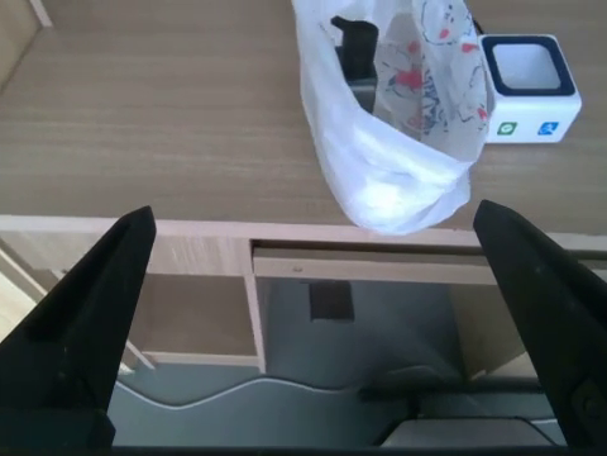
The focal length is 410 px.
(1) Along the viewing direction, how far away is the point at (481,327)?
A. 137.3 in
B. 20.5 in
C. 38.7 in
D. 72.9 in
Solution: C.
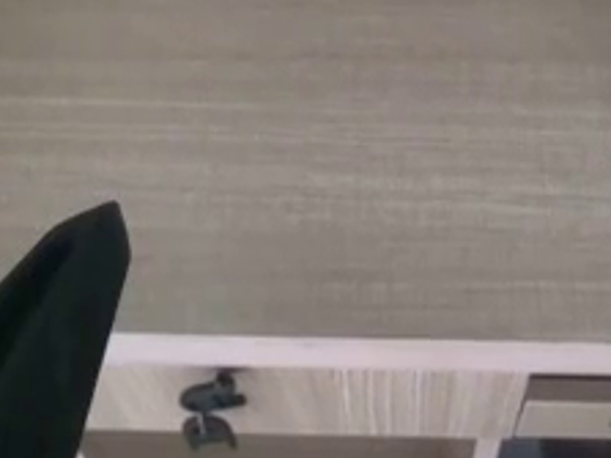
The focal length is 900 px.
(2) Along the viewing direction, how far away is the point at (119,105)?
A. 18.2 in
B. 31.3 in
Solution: A.
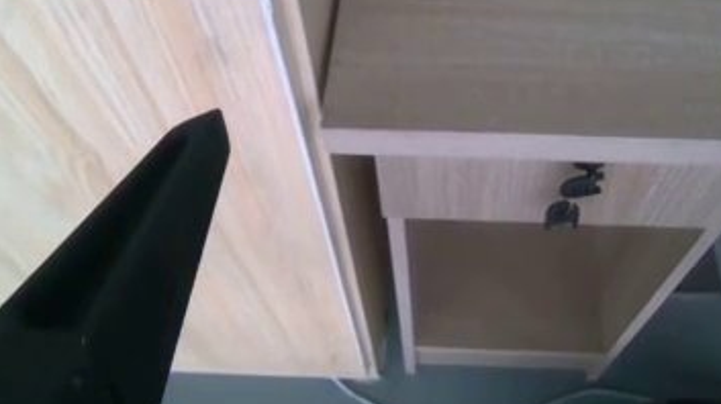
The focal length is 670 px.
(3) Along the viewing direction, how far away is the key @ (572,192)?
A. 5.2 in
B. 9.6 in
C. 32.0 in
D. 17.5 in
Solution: D.
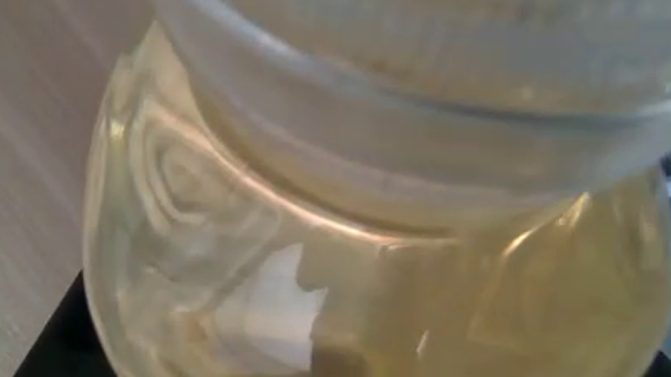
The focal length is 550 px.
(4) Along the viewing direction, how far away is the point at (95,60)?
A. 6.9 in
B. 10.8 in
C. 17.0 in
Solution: C.
